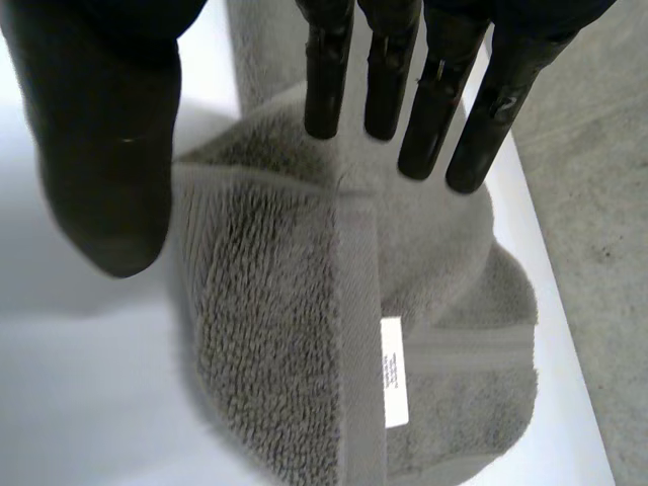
[request] Work out how far the point at (617,171) is from the point at (554,438). Measure in centimetres.
[reply] approx 39.3 centimeters
[request] Quick one: the point at (554,438) nearer the lens than the point at (578,149)? Yes or no?
[reply] Yes
[request] camera to the point at (617,171) distance pls
Measure in centimetres.
[reply] Around 58.3 centimeters.
[request] Give me the range from the camera to the point at (587,421). Measure in centimetres.
[reply] Roughly 55.6 centimeters from the viewpoint.
[request] what is distance of the point at (558,247) to the camera
Measure in centimetres.
[reply] The point at (558,247) sits about 63.0 centimeters away.
